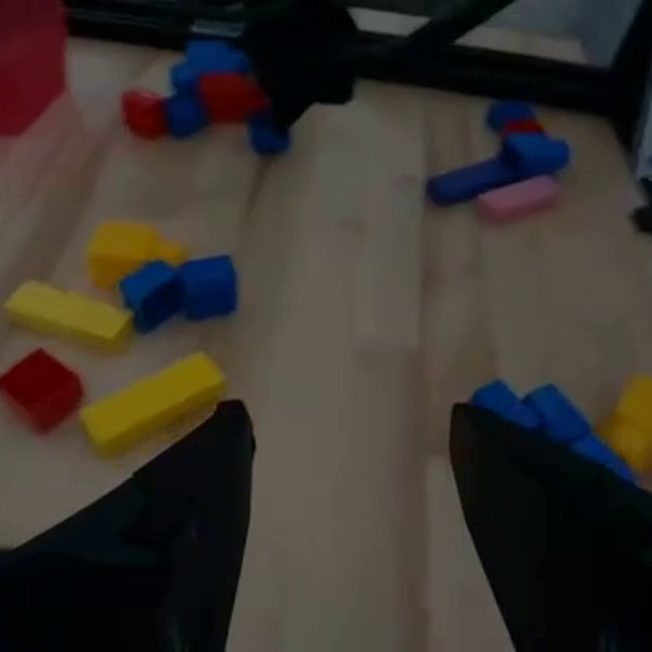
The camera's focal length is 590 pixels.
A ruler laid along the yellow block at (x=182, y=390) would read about 8 cm.
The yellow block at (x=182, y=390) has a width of 3 cm.
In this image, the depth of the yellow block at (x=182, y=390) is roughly 32 cm.
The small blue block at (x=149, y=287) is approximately 3 cm in width.
